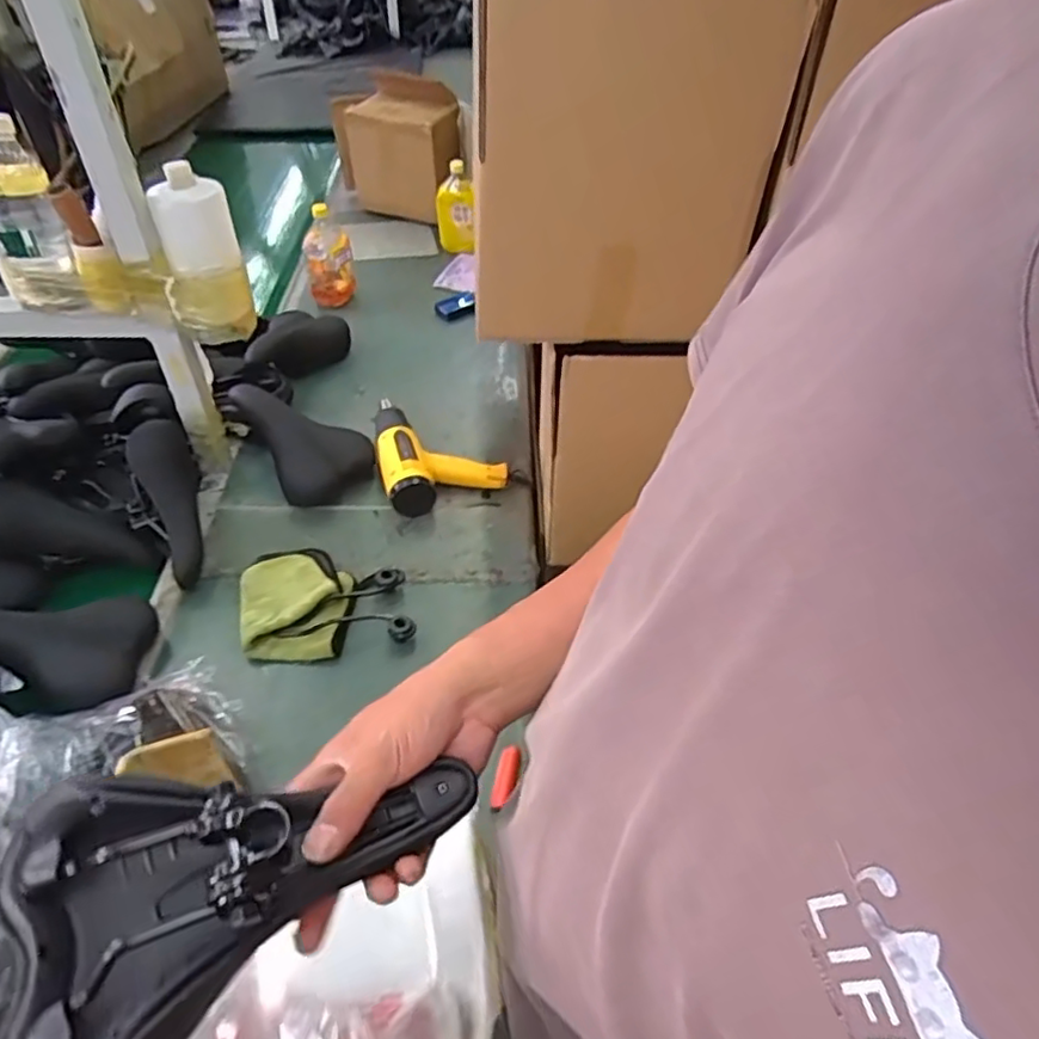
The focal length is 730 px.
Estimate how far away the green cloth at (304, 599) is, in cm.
99.6
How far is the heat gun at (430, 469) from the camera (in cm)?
120.4
